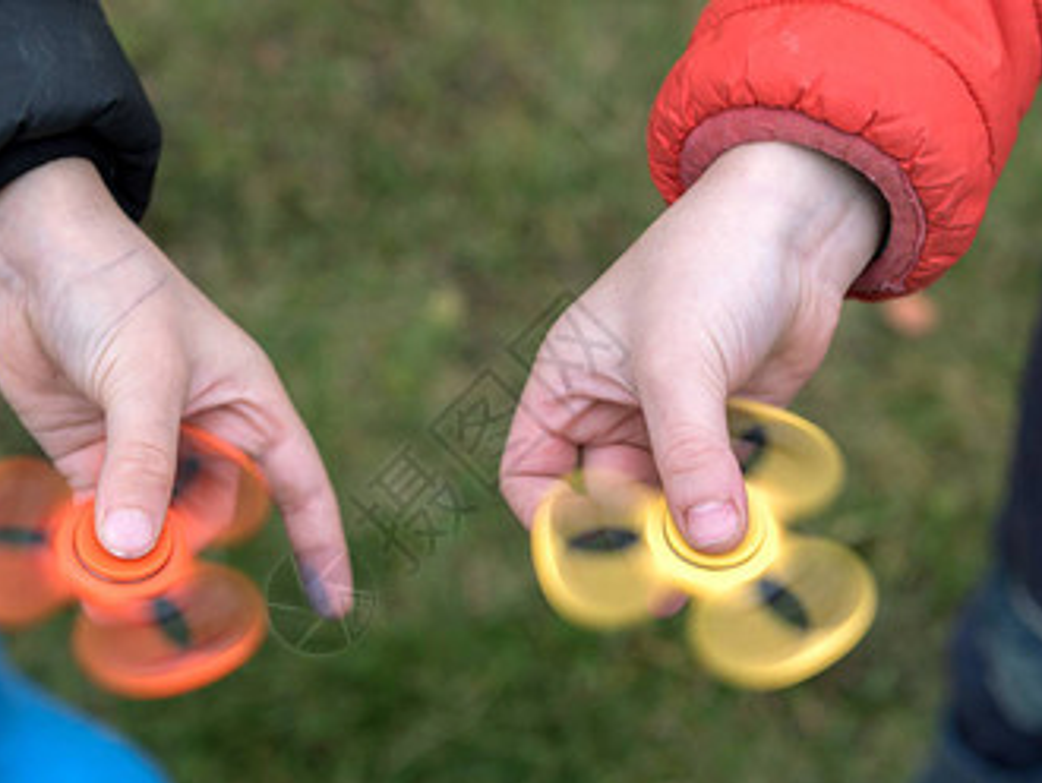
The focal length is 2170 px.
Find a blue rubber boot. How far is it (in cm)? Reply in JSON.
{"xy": [17, 768], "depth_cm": 73.8}
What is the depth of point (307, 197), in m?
0.874
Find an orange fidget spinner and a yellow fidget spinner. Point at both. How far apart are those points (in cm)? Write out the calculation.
Orange fidget spinner: pixel (115, 595), depth ≈ 47.0 cm
Yellow fidget spinner: pixel (724, 591), depth ≈ 47.3 cm
Difference across the image ≈ 13.2 cm
Depth difference = 47.3 - 47.0 = 0.3 cm
Distance = √(difference across the image² + depth difference²) = √(13.2² + 0.3²) = 13.2 cm
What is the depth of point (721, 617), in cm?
49.5
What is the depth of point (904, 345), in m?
0.865
